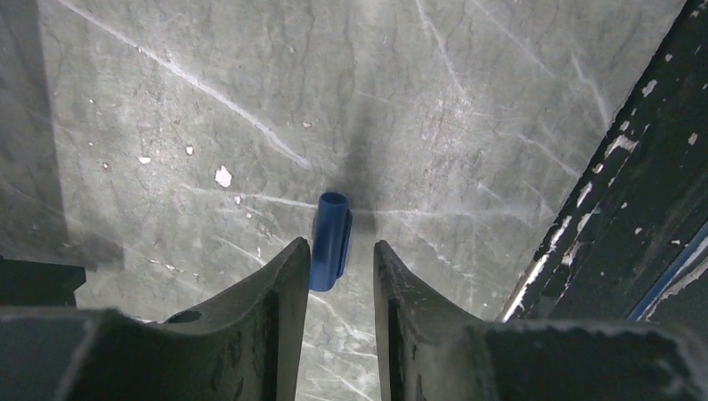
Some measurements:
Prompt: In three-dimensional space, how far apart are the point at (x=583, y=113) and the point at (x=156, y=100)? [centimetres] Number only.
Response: 14.9

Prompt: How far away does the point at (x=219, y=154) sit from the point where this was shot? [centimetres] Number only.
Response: 14.0

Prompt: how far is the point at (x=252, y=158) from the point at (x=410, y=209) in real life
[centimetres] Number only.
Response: 6.4

